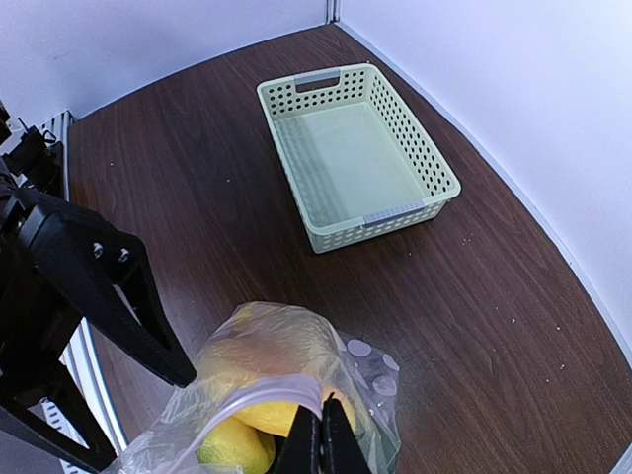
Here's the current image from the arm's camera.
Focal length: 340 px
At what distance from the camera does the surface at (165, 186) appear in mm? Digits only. 505
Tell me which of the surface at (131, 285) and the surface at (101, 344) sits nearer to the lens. surface at (131, 285)
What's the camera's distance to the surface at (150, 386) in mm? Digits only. 364
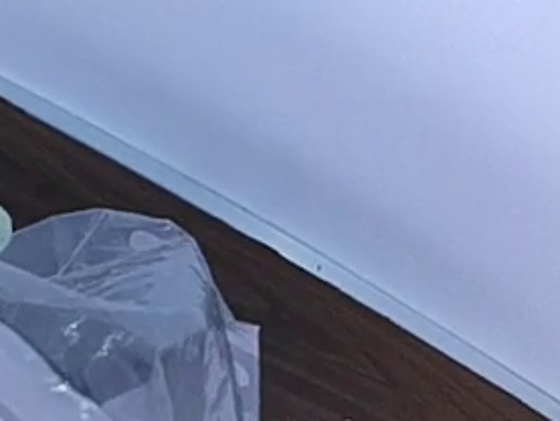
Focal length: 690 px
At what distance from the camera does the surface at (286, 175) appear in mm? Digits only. 506
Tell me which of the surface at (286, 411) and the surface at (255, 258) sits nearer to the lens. surface at (286, 411)
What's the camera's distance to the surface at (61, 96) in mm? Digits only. 526
